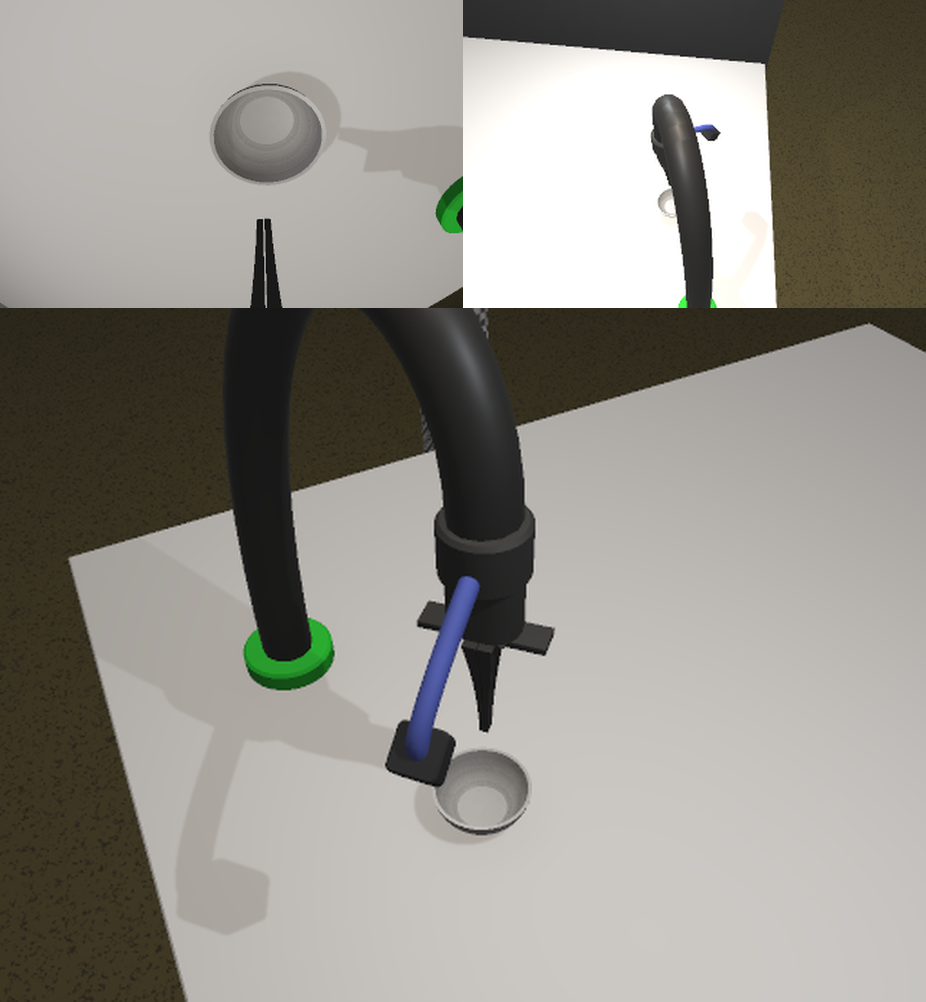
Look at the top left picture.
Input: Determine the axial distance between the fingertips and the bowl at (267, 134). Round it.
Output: 4 in
